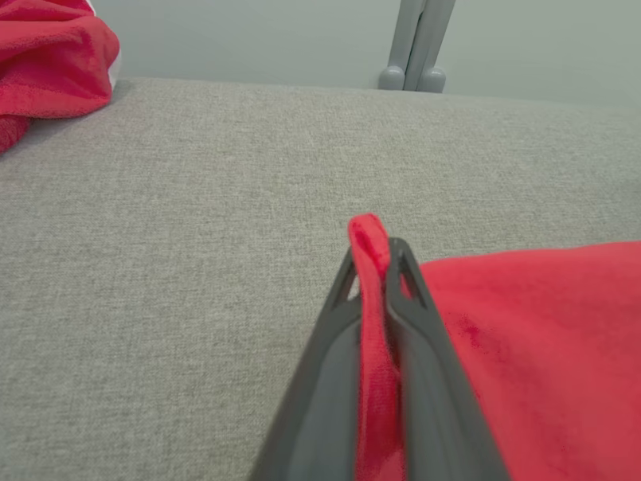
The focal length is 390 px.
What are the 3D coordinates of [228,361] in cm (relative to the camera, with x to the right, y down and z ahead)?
(-3.5, 4.6, 15.5)

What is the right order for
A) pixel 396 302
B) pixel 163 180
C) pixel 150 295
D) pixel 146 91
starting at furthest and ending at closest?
1. pixel 146 91
2. pixel 163 180
3. pixel 150 295
4. pixel 396 302

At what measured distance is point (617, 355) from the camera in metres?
0.149

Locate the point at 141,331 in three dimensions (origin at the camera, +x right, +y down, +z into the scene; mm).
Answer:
(-69, 36, 161)

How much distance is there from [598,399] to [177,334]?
165mm

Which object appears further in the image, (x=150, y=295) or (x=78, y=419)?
(x=150, y=295)

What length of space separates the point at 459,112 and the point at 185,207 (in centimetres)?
20.9

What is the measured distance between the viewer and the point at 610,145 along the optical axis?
0.874 feet

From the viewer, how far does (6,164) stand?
0.704ft

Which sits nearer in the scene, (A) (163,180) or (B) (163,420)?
(B) (163,420)

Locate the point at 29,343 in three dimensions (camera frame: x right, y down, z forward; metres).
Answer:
(-0.109, 0.039, 0.156)

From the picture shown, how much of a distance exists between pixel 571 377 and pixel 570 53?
0.630m

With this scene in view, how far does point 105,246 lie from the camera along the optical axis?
0.603ft

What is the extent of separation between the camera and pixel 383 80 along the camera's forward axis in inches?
22.70

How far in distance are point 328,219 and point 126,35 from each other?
457 mm

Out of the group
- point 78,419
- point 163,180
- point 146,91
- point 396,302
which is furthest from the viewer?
point 146,91

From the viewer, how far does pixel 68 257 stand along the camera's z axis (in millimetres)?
180

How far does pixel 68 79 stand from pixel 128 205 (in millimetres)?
97

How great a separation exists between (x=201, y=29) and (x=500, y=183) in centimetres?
44.4

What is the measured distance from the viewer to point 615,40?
547mm

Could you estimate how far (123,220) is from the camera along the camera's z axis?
19.3cm

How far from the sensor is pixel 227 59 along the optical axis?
0.533 m

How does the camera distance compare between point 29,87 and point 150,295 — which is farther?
point 29,87
